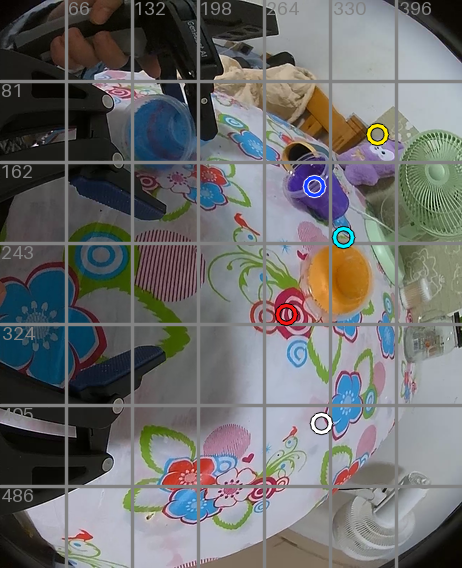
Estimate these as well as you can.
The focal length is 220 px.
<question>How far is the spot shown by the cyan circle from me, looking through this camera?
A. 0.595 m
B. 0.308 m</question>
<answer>B. 0.308 m</answer>
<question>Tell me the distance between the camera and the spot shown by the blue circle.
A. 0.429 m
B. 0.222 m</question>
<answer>B. 0.222 m</answer>
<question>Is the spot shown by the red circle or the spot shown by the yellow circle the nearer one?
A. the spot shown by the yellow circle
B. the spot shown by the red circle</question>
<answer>B. the spot shown by the red circle</answer>
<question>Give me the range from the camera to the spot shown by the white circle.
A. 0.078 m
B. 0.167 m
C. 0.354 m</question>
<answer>B. 0.167 m</answer>
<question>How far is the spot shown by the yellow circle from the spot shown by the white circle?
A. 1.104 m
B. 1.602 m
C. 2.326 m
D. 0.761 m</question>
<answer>D. 0.761 m</answer>
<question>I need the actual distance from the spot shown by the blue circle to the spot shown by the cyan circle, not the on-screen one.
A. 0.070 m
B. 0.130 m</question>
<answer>B. 0.130 m</answer>
